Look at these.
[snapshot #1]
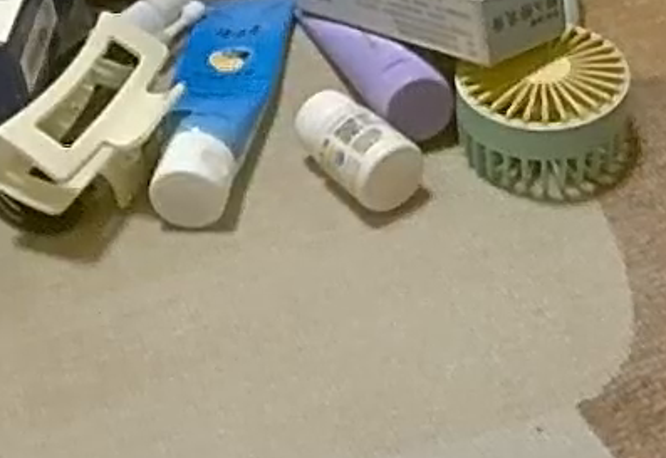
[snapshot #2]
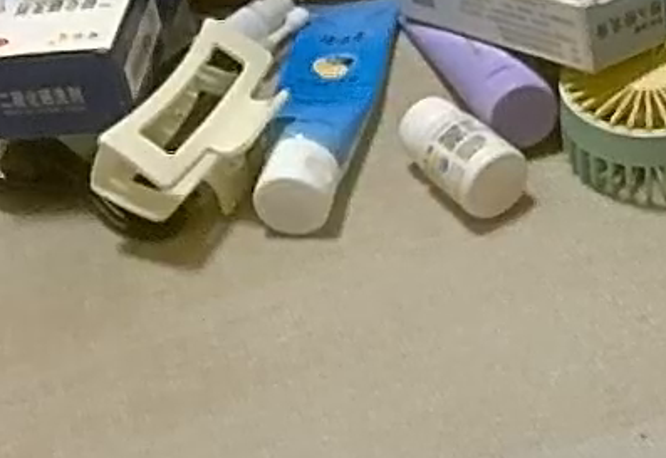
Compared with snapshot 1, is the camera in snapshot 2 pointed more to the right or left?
left

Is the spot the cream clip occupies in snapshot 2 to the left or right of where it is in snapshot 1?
right

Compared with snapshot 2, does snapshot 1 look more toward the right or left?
right

